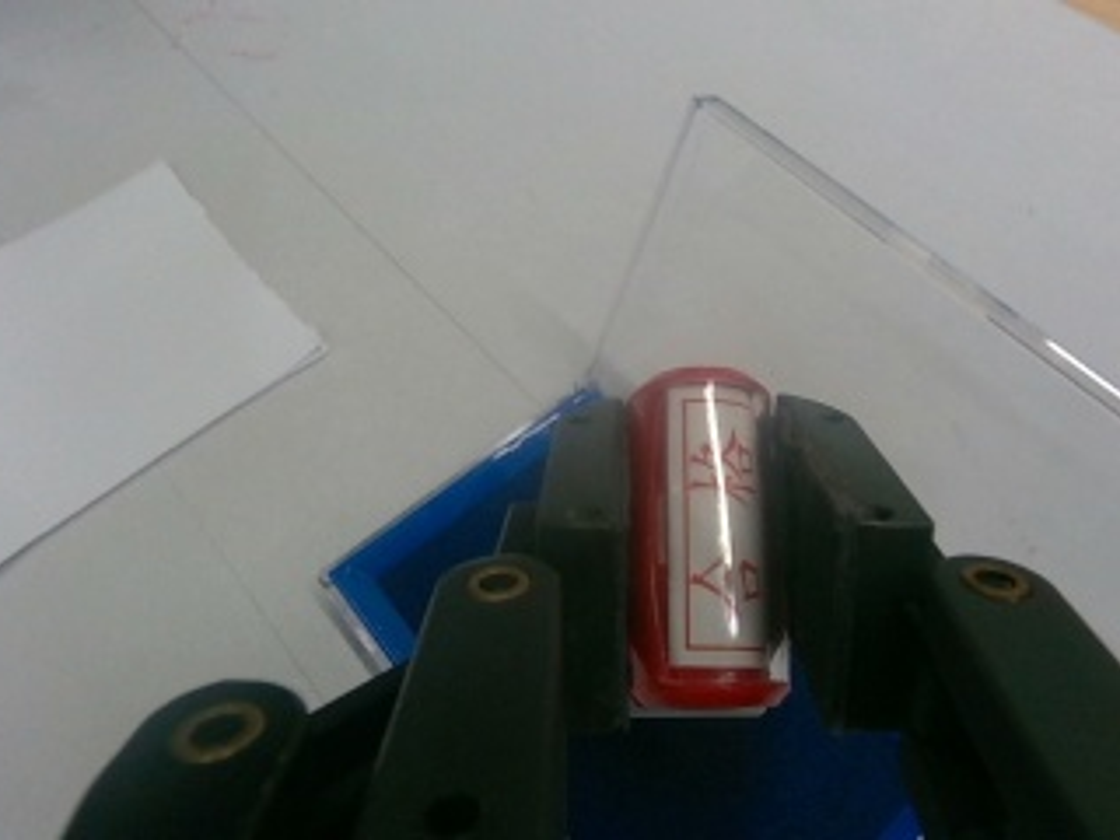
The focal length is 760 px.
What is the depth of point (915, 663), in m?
0.075
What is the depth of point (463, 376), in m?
0.228
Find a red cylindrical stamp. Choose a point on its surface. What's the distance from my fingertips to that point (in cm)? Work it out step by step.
Where the fingertips would meet: at (692, 463), depth ≈ 11.2 cm
Red cylindrical stamp: at (708, 603), depth ≈ 8.7 cm
Ahead = object depth − fingertip depth = 8.7 − 11.2 = -2.5 cm
Right of the fingertips ≈ 0.0 cm
Down from the fingertips ≈ 1.5 cm
Straight-line distance = √(ahead² + right² + down²) = √((-2.5)² + 0.0² + 1.5²) = 2.9 cm
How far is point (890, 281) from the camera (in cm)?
25.1
